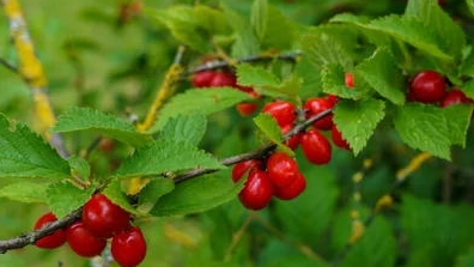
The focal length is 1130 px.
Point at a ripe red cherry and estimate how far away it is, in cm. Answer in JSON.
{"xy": [104, 217], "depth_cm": 29.5}
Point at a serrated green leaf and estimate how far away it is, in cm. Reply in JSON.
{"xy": [165, 159], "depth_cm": 29.0}
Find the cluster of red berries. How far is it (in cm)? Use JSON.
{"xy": [98, 232], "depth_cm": 29.7}
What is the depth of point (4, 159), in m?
0.30
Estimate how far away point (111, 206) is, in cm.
29.7
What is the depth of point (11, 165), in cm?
29.7
